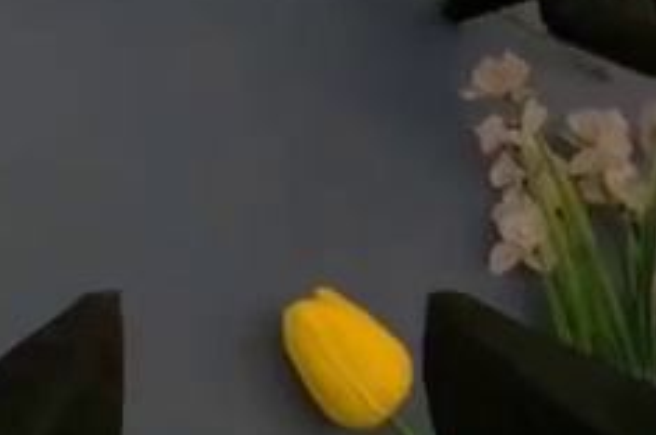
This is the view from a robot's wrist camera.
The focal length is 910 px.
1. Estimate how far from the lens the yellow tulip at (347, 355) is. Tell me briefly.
From the lens, the yellow tulip at (347, 355) is about 28.5 centimeters away.
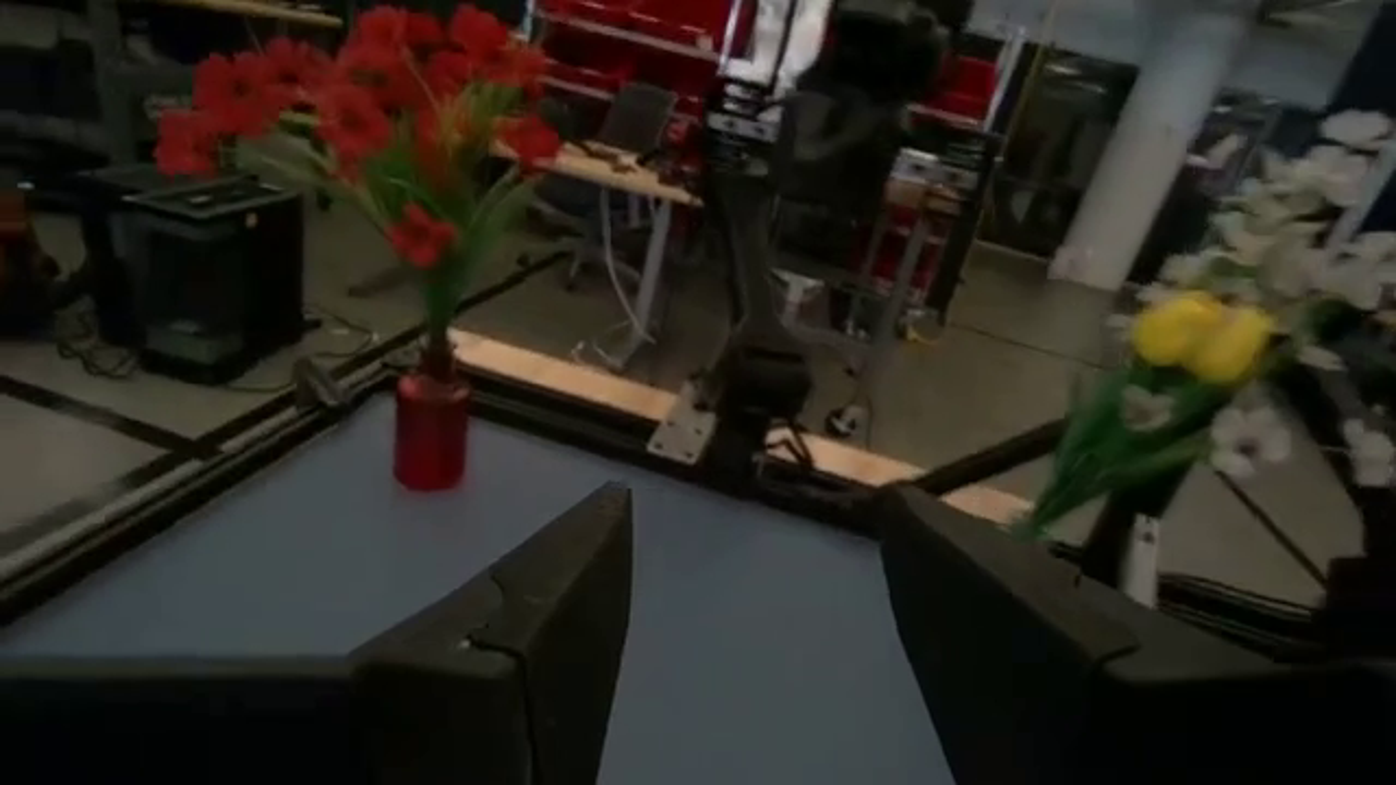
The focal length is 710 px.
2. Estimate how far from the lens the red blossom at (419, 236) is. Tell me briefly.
From the lens, the red blossom at (419, 236) is about 39.8 centimeters away.
